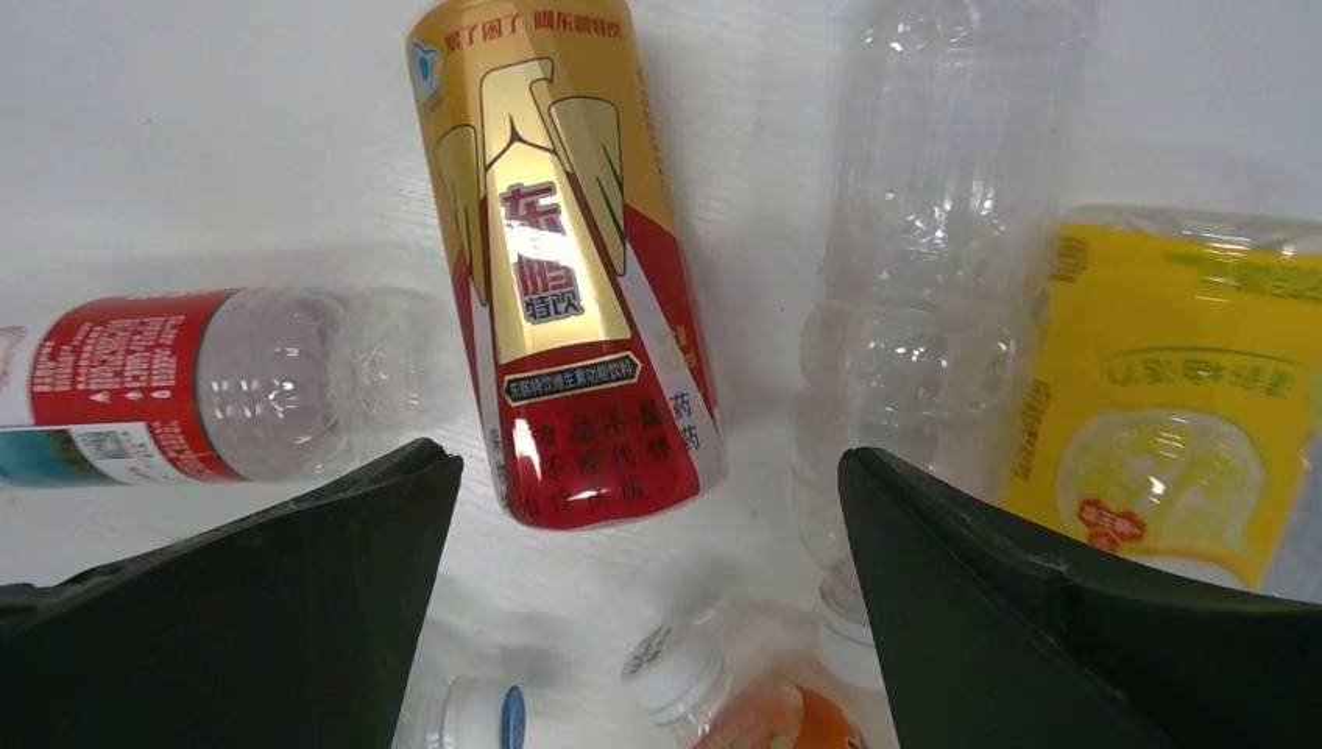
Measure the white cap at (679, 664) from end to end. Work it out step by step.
True size ≈ 3.1 cm
Edge pixels: (637, 704), (711, 635)
Apparent size = sqrt((711 - 637)^2 + (704 - 635)^2) = 101 px
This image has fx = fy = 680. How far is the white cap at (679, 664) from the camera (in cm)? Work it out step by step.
Distance from the camera = focal length * true size / apparent size = 680 * 3.1 / 101 = 20.9 cm
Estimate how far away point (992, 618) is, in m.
0.083
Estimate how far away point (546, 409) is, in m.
0.173
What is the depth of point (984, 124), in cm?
21.4
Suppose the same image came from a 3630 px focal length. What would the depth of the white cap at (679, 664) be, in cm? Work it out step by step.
Distance from the camera = focal length * true size / apparent size = 3630 * 3.1 / 101 = 111.4 cm
